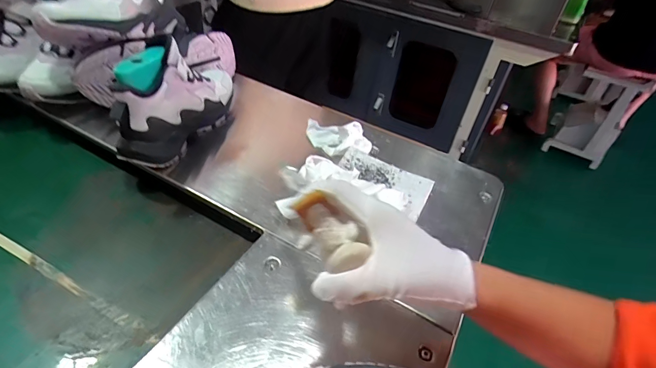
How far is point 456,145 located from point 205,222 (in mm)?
1379

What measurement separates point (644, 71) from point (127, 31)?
2022 millimetres

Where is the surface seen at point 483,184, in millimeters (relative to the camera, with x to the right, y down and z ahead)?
(234, 0, 556)

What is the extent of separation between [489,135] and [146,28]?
1.986 metres

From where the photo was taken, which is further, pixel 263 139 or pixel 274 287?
pixel 263 139

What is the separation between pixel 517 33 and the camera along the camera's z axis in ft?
4.454

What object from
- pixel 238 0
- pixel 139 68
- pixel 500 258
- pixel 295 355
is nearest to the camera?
pixel 295 355

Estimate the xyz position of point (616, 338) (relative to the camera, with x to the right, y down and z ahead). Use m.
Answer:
(0.247, 0.132, 0.317)

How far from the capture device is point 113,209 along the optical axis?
489 mm

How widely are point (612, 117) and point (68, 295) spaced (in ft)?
7.599

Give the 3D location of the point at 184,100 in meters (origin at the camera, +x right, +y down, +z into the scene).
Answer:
(-0.197, -0.115, 0.509)

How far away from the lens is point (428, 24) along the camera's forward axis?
1502 mm

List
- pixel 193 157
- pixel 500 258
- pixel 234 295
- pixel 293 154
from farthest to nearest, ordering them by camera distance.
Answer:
pixel 500 258 > pixel 293 154 > pixel 193 157 > pixel 234 295

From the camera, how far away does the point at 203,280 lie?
16.67 inches

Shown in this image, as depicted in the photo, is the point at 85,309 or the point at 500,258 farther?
the point at 500,258

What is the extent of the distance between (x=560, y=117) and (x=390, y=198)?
2.221 metres

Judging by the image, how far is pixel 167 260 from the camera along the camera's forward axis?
0.442 m

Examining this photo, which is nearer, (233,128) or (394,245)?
(394,245)

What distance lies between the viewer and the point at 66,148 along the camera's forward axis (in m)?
0.579

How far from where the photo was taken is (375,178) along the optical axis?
512 mm

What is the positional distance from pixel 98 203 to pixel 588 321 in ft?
1.877

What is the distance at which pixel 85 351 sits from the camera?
353mm

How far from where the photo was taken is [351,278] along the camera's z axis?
9.99 inches
